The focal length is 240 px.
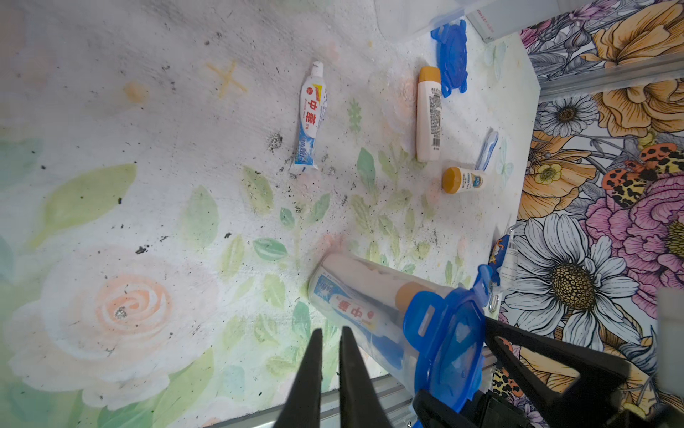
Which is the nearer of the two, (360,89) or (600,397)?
(600,397)

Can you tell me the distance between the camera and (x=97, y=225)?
15.4cm

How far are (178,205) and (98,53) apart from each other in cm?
9.7

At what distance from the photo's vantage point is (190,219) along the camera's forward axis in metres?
0.186

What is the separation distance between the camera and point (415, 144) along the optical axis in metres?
0.356

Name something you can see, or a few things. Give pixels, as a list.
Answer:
- clear cup (355,293)

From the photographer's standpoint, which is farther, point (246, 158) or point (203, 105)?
point (246, 158)

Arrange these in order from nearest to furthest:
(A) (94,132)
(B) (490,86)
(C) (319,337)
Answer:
(C) (319,337)
(A) (94,132)
(B) (490,86)

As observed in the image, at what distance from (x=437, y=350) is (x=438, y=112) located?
292 mm

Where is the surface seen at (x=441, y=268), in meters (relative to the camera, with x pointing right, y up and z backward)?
(0.196, -0.104, -0.440)

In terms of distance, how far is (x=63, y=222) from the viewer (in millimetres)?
145

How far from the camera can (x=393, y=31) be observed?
30.0 cm

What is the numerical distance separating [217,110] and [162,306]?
146 mm

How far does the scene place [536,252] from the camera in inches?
26.97

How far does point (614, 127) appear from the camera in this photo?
627mm

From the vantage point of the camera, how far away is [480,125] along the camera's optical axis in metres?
0.489

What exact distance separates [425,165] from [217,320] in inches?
13.22

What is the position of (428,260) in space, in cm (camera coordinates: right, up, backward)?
(15.9, -8.5, -40.9)
